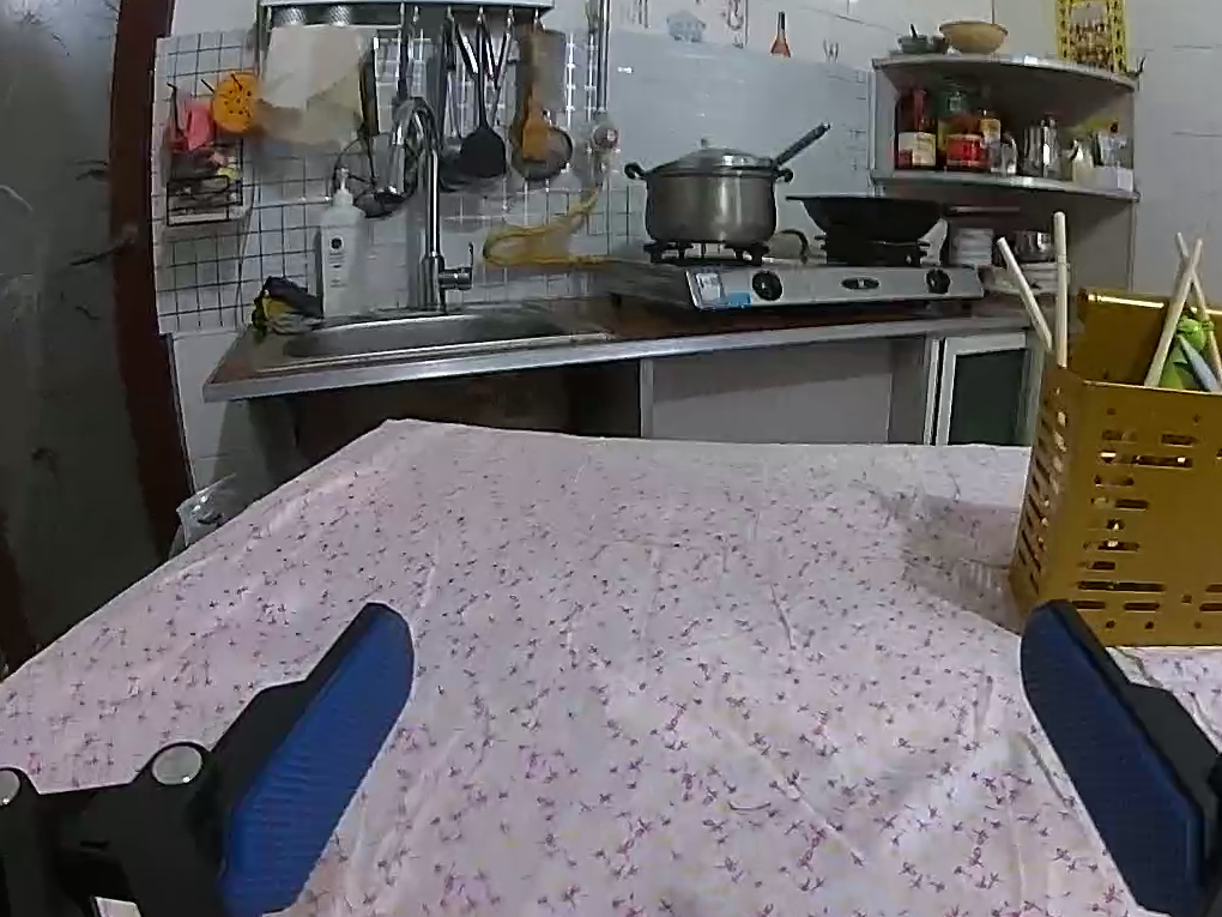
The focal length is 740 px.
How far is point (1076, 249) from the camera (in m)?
1.941
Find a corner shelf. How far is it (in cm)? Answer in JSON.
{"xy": [1006, 121], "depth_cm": 186.0}
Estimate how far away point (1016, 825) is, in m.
0.207
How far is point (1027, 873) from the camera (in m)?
0.185
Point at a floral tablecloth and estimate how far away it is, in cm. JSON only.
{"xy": [713, 719], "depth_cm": 26.8}
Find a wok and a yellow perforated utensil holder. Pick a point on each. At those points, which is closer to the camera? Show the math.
Wok: pixel (867, 215), depth: about 146.6 cm
Yellow perforated utensil holder: pixel (1175, 508), depth: about 29.1 cm
Compare the depths: 29.1 < 146.6
Answer: yellow perforated utensil holder
